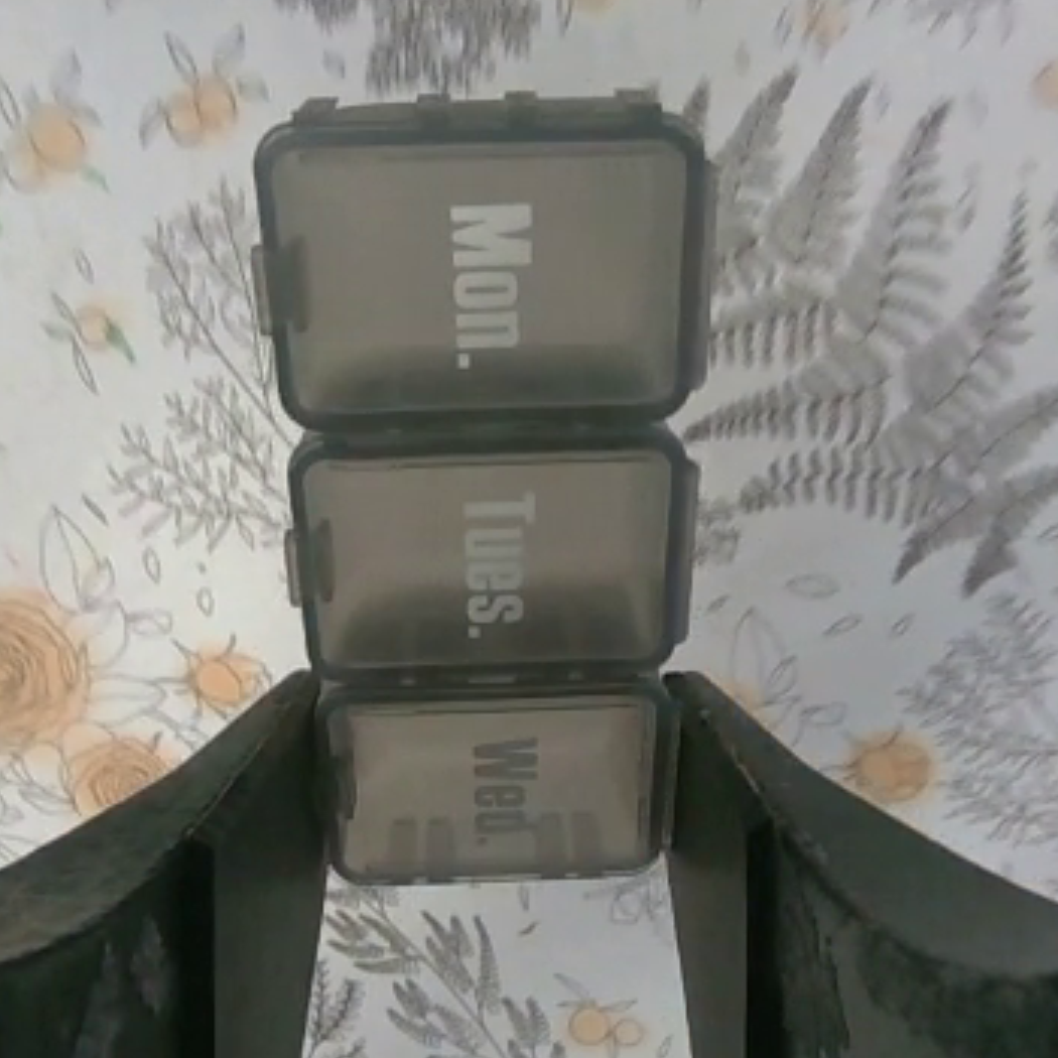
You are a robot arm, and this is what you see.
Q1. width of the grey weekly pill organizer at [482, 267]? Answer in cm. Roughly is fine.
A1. 4 centimetres

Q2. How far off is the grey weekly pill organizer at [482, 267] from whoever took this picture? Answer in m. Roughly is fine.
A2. 0.10 metres

